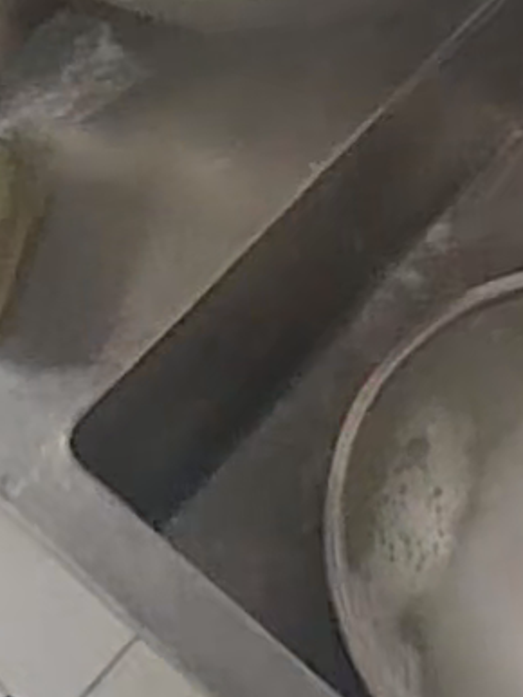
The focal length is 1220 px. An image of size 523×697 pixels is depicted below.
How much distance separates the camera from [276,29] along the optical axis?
75.8 centimetres

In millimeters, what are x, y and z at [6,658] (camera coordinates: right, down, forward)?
(-263, 319, 1322)

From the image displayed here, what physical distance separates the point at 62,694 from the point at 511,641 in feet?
2.441

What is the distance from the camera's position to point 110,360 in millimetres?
609

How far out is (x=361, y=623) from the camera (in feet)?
2.203

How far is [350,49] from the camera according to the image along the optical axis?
766mm

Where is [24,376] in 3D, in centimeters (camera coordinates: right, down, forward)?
(-11.3, 1.3, 59.5)

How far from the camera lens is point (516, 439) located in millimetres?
714

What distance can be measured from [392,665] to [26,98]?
0.354 metres

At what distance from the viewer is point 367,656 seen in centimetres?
66.7

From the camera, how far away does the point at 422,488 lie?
700mm

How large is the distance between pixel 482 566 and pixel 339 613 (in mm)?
84

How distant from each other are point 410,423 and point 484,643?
0.421 ft

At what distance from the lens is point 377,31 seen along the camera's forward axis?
0.766 m

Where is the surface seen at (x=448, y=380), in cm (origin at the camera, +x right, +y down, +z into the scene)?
(11.2, 1.9, 72.8)

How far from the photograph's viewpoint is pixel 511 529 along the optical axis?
696mm
